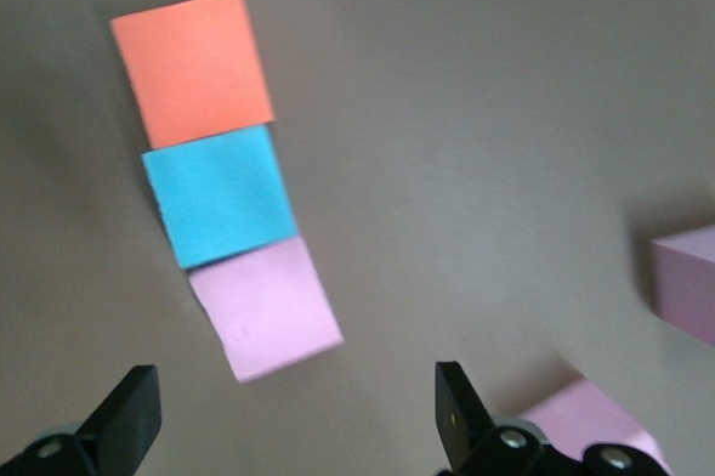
wrist image vertical delta from the gripper axis to the pink block near (684,256) ... 0.6 centimeters up
finger-to-orange block near (189,56) gap ... 14.5 centimeters
wrist frame vert delta from the gripper's centerline to the blue block near (220,190) ... 5.6 centimeters up
L/R of the pink block near (684,256) w.r.t. gripper ... right
left/right shift for the blue block near (220,190) ... 4.1 centimeters left
the blue block near (220,190) approach depth from fingertips ... 7.0 centimeters
